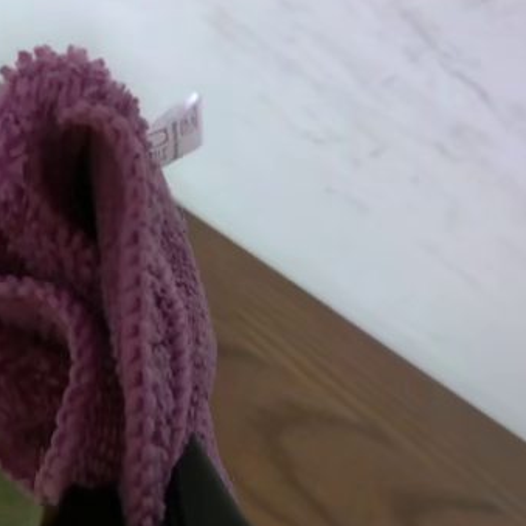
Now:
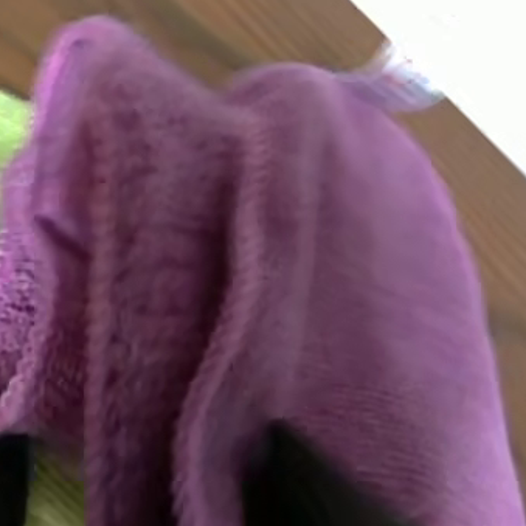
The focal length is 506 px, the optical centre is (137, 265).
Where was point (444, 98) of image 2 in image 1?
hidden
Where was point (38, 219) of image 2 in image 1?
moved
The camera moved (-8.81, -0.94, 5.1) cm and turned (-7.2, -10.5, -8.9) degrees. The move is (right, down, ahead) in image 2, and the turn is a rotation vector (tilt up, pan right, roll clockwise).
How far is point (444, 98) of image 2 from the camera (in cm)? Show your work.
In image 1: hidden, so can't triangulate
Estimated depth ≈ 24.8 cm
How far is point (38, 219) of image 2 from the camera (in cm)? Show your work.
In image 1: it moved, so can't triangulate
Estimated depth ≈ 10.0 cm
